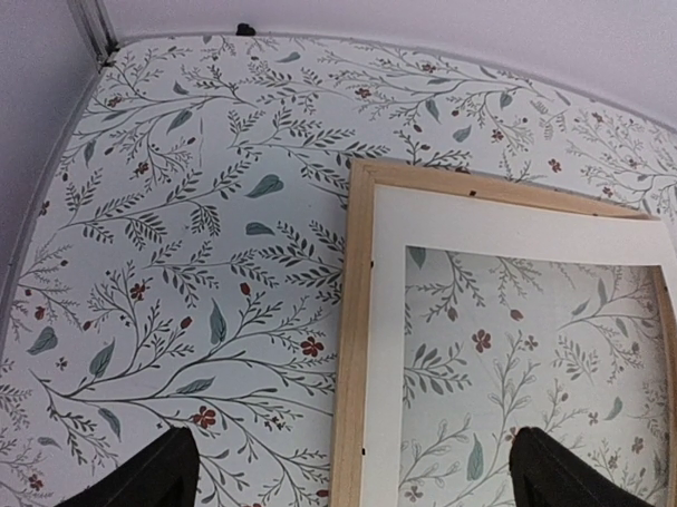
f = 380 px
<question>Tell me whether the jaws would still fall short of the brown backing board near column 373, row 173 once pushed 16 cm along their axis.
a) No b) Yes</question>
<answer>b) Yes</answer>
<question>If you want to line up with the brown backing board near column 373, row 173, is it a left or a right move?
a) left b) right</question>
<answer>b) right</answer>
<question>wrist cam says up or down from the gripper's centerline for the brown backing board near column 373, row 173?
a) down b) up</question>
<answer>b) up</answer>
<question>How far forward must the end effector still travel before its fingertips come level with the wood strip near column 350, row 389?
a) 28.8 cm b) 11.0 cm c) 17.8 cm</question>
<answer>b) 11.0 cm</answer>
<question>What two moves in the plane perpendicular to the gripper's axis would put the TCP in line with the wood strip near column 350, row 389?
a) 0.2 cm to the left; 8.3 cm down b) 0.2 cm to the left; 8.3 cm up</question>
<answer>a) 0.2 cm to the left; 8.3 cm down</answer>
